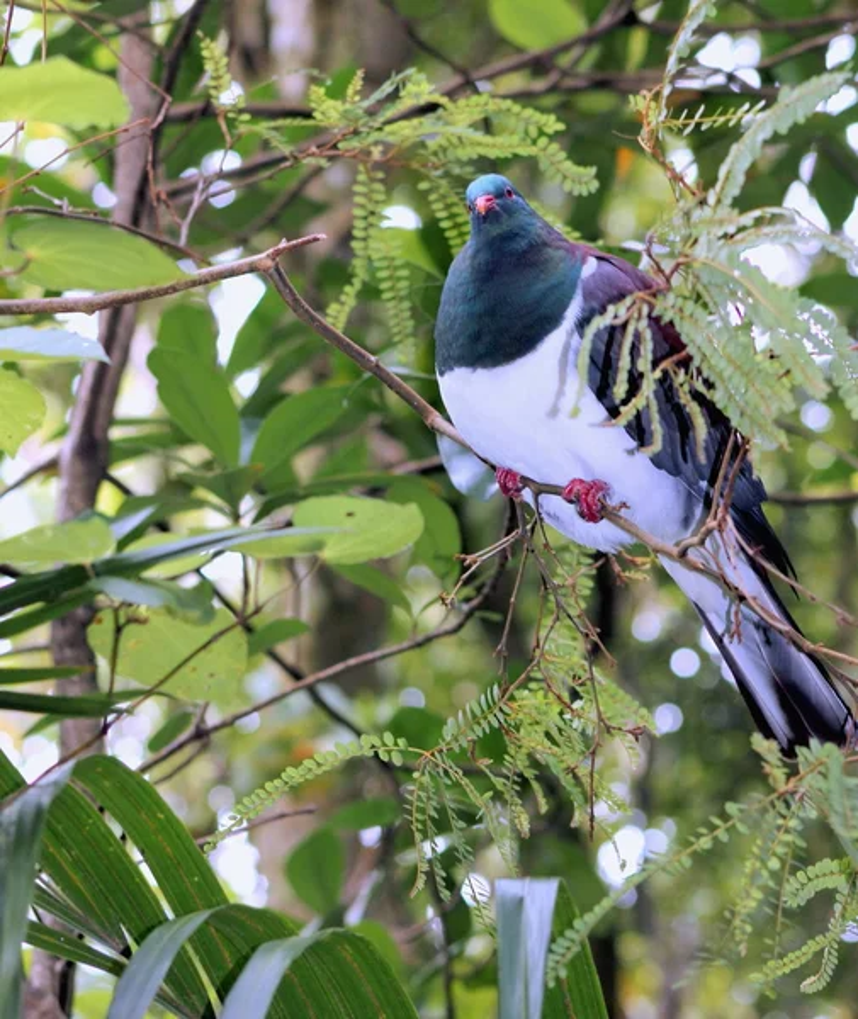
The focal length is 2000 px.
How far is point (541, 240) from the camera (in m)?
1.527
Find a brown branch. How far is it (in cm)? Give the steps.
Pixel: (338, 669)
Endpoints: (138, 768), (505, 564)
Apparent size = √((505 − 138)² + (768 − 564)²) = 420 px
Real size ≈ 32.6 cm
Distance = focal length × real size ÷ apparent size = 2000 × 32.6 ÷ 420 = 155.2 cm
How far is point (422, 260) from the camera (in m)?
1.691
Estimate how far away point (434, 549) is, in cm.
170.5
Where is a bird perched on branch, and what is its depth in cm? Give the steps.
Pixel: (603, 459)
Endpoints: (471, 184), (843, 739)
Apparent size = √((843 − 471)² + (739 − 184)²) = 668 px
Real size ≈ 49.9 cm
Distance = focal length × real size ÷ apparent size = 2000 × 49.9 ÷ 668 = 149.4 cm
